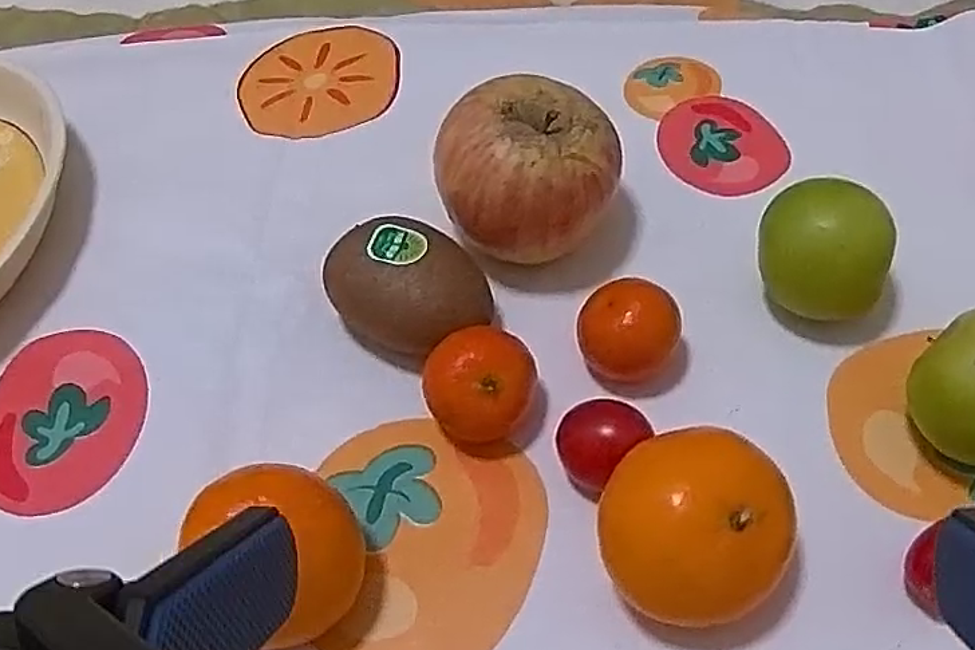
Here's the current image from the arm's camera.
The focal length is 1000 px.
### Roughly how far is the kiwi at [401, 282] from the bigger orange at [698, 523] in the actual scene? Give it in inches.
5.4

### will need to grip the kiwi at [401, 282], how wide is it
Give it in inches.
2.0

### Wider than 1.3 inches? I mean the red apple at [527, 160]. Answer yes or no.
Yes.

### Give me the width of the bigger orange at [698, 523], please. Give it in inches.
2.3

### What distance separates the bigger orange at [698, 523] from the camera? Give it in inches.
10.9

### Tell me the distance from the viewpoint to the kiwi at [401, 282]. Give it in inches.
13.7

